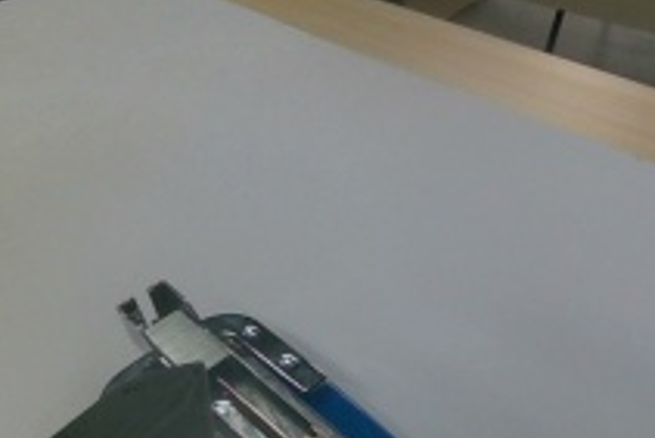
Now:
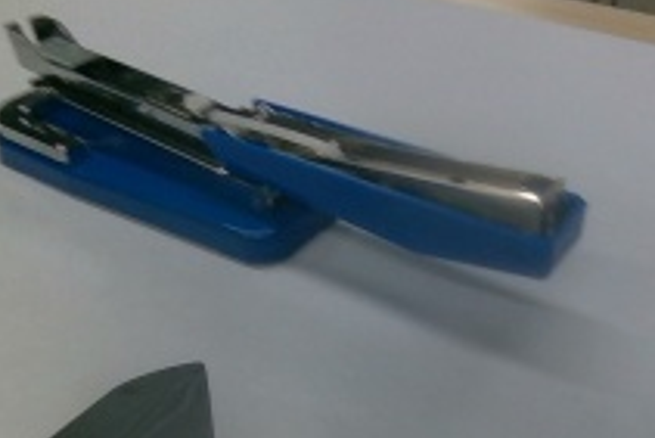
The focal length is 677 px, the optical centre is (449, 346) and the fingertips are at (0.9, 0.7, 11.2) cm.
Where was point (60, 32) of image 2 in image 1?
[183, 305]
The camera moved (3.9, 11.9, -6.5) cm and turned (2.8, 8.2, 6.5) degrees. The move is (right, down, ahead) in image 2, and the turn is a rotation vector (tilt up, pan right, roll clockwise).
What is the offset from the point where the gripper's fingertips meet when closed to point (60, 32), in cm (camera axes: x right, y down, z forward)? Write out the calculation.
Same point in image 1: (183, 305)
Lens distortion: small
Without the rotation = (183, 305) rotated by (-2.8, -8.2, -6.5) degrees = (63, 375)
Disparity in y = 375 − 32 = 343 px
Pixels from centre = 375 − 346 = 29 px
Depth = (focal length × move down − pixels from centre × move ahead) / disparity = (677 × 11.9 − 29 × (-6.5)) / 343 = (8056.3 − (-188.5)) / 343 = 8244.8 / 343 = 24.0 cm
Right of the camera ≈ -13.9 cm
Down from the camera ≈ -11.3 cm
From the fingertips = (right, down, depth) − fingertips = (-13.9, -11.3, 24.0) − (0.9, 0.7, 11.2) = (-14.8, -12.0, 12.8) cm
If I closed now, would that point be between the fingertips? no
